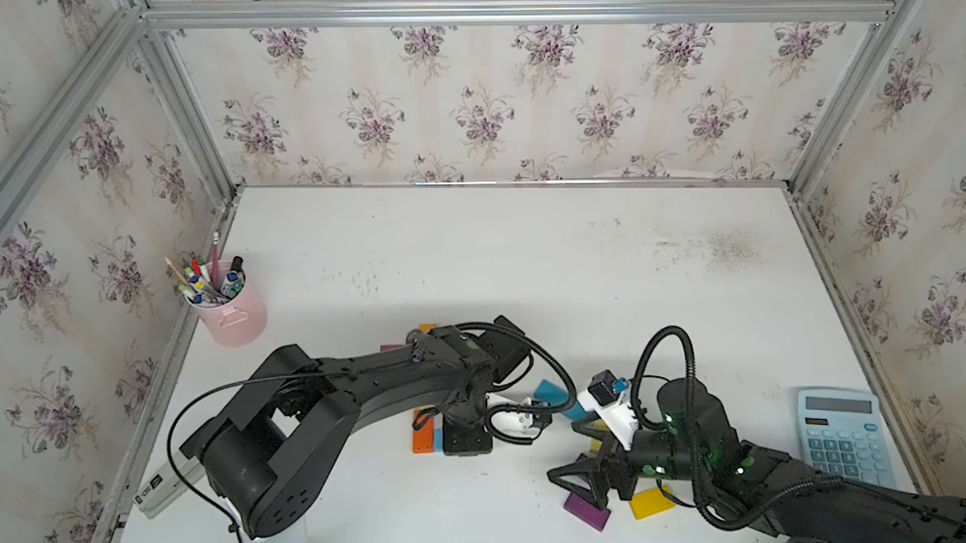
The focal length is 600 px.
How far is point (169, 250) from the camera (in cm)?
109.6
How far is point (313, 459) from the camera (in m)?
0.47
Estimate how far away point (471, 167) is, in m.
1.25
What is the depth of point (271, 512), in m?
0.46
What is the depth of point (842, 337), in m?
1.02
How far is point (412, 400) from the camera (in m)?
0.59
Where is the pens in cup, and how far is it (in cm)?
(216, 282), 97.0 cm
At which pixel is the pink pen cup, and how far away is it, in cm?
(240, 320), 94.9 cm
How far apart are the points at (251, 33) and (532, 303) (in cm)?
66.5
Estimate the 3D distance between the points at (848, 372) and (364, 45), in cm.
97.9
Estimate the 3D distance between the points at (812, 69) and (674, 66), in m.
0.25
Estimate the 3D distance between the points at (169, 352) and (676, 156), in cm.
103.0
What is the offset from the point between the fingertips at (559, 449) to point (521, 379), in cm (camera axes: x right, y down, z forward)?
-5.2, -9.7, -1.8
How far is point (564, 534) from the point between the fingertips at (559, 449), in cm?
12.2
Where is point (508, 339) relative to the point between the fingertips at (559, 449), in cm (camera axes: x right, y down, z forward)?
-7.0, -16.0, -7.9
